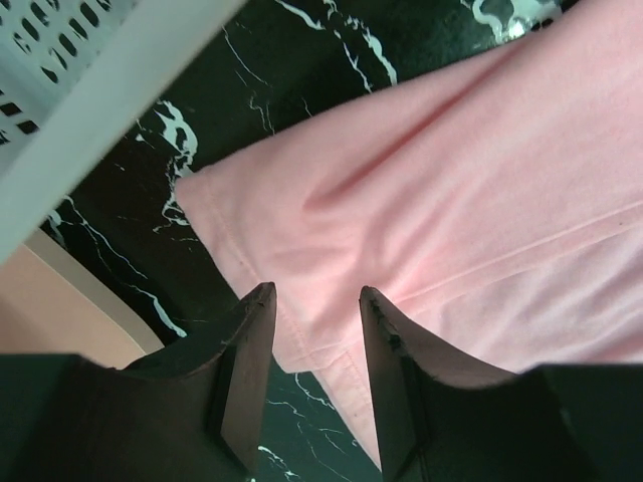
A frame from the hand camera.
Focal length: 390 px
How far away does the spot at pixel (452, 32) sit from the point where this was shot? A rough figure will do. About 6 in
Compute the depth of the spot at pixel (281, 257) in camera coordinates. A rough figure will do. About 8 in
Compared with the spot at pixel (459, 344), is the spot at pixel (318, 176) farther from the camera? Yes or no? No
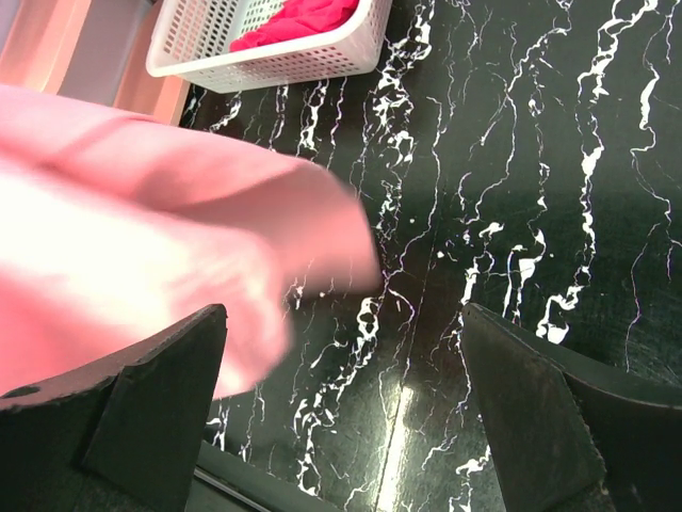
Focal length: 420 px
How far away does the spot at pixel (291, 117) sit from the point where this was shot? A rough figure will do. About 22 in
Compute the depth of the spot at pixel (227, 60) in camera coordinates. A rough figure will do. About 19 in
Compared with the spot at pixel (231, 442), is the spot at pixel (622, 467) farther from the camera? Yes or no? No
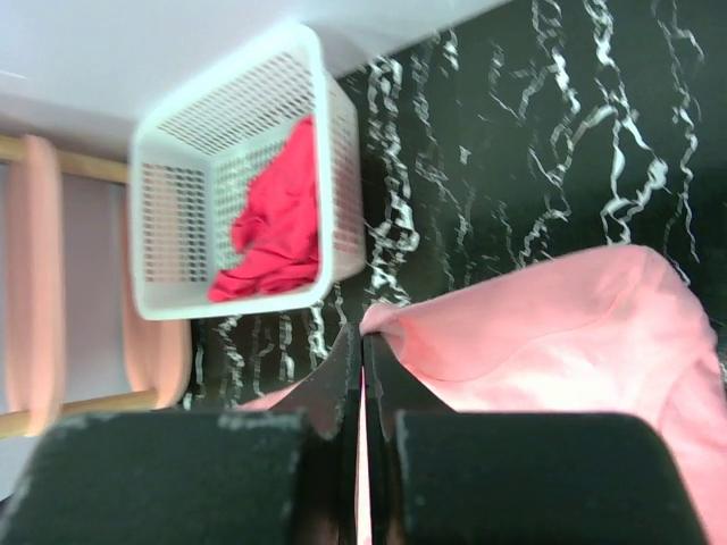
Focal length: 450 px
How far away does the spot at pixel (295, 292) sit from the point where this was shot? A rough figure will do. About 16 in
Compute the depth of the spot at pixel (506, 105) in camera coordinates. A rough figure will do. About 16 in
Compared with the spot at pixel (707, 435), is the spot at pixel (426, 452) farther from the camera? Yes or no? No
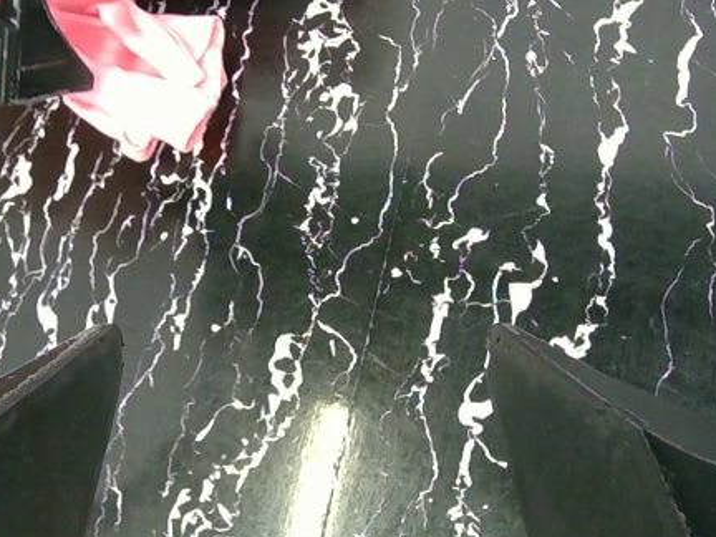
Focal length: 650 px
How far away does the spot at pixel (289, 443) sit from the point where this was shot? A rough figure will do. About 17 in
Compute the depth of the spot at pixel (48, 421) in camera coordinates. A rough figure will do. About 4 in
